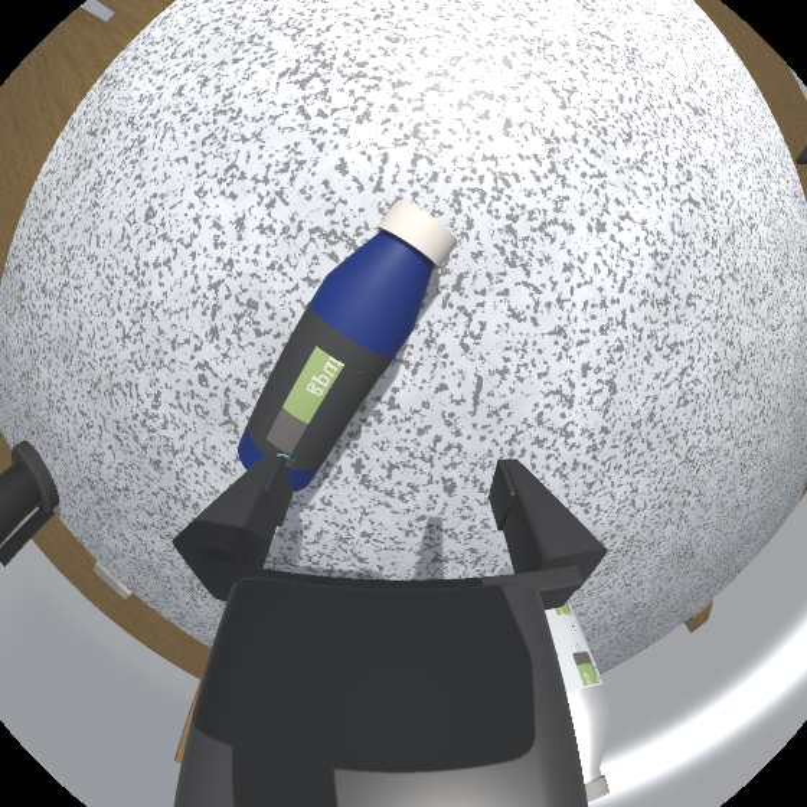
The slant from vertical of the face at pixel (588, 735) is 26°.
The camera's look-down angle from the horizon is 68°.
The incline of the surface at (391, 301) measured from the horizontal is 27°.
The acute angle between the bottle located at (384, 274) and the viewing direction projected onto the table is 36°.
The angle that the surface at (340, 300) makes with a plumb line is 66°.
